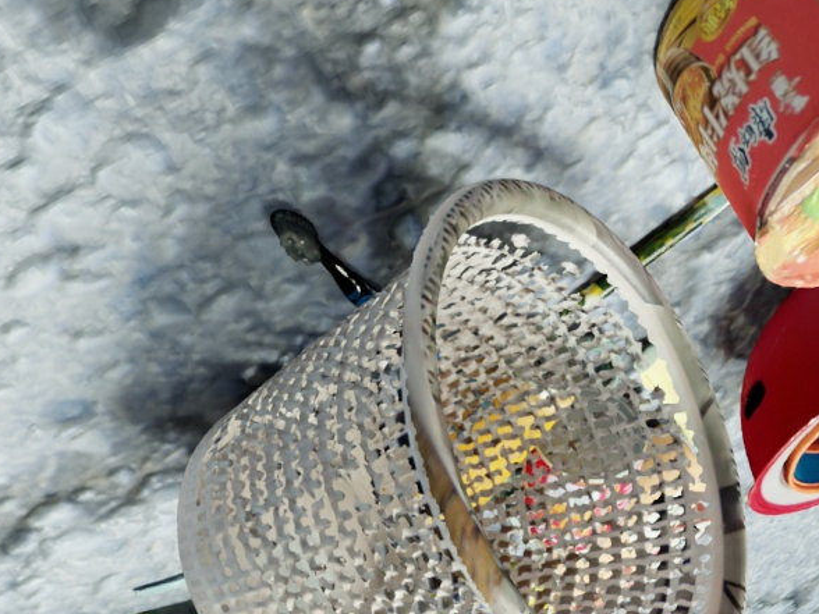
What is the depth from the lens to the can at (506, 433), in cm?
70.2
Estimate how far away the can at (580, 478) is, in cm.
74.8
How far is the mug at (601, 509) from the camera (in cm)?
86.1
